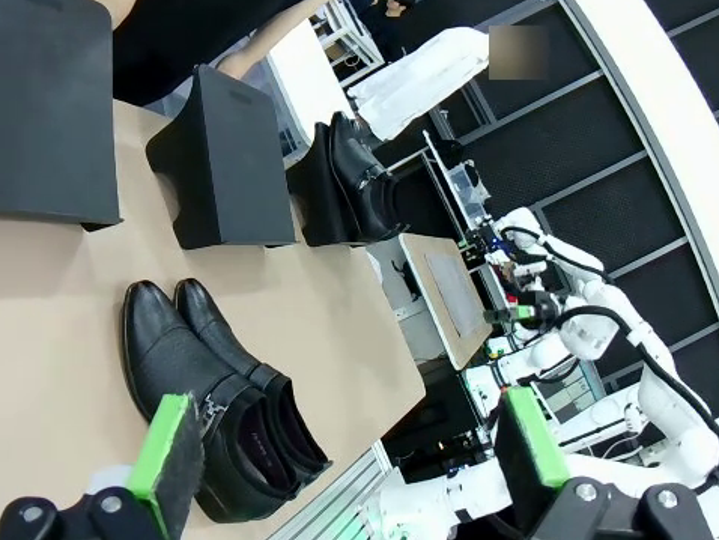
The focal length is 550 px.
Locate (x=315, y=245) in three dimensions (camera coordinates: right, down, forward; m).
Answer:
(-0.086, -0.047, 1.057)

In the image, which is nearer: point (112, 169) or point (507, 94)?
point (112, 169)

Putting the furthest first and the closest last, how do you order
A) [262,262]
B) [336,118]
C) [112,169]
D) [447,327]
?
1. [447,327]
2. [336,118]
3. [262,262]
4. [112,169]

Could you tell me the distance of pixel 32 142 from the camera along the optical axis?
40.3 cm

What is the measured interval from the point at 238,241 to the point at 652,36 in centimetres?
469.2

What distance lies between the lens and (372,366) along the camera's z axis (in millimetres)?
1067

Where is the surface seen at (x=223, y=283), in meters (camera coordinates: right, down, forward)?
(-0.186, 0.019, 0.733)

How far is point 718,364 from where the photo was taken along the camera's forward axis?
4.108 meters

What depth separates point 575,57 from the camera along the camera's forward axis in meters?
4.510

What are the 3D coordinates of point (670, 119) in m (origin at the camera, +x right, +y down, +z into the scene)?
(2.633, -1.251, 3.976)

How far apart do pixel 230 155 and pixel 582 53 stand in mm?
4755

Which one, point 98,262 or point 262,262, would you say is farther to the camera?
point 262,262

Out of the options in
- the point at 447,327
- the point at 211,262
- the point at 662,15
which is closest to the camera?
the point at 211,262

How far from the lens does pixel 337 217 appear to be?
1.042m

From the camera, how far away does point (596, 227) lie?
4.577 m

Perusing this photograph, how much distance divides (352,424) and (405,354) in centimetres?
39.7

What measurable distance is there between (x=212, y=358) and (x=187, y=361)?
31 millimetres

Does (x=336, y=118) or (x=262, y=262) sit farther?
(x=336, y=118)

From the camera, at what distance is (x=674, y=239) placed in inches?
167.69

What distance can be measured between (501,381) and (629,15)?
367.7cm

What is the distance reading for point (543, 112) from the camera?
4.695 metres

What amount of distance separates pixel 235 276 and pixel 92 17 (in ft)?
1.336

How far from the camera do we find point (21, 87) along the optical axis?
0.395 meters
